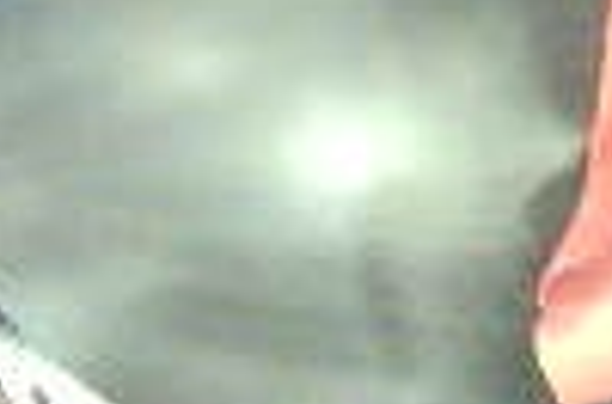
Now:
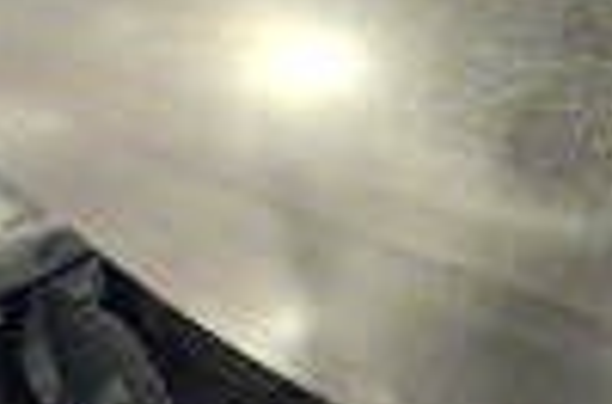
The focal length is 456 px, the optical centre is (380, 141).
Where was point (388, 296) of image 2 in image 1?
out of view
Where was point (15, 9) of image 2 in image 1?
[91, 323]
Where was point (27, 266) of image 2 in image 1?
out of view
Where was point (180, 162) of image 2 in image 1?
out of view
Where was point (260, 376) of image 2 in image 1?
out of view
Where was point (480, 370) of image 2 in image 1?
out of view
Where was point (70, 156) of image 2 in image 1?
out of view
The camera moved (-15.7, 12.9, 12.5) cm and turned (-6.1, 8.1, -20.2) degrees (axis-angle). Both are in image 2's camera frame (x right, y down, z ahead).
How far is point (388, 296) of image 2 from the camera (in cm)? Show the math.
Same point in image 1: out of view, so can't triangulate
Estimated depth ≈ 19.4 cm
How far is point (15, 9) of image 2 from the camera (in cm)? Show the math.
Same point in image 1: (91, 323)
Lens distortion: too large to triangulate
Estimated depth ≈ 28.9 cm
